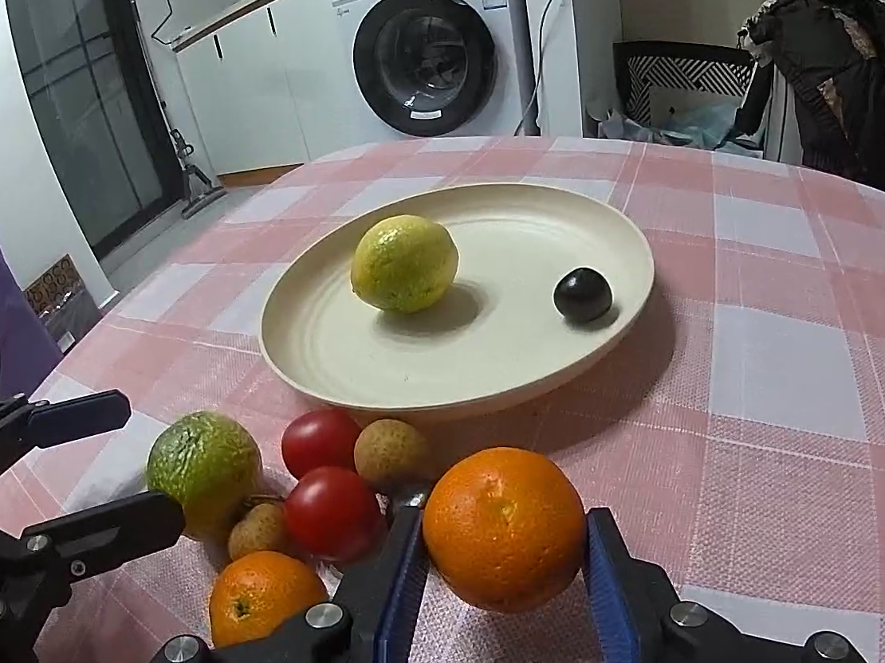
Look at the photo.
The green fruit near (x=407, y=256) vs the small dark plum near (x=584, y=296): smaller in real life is the small dark plum.
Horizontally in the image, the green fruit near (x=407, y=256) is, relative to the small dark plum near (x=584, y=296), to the left.
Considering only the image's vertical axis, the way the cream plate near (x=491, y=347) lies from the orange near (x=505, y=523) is up.
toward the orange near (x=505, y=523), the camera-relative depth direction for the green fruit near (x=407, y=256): closer
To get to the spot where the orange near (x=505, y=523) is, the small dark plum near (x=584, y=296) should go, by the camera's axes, 35 mm left, 73 mm down and 107 mm back.
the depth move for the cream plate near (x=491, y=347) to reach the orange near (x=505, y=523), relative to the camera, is closer
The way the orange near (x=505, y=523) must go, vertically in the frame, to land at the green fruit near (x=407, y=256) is up.
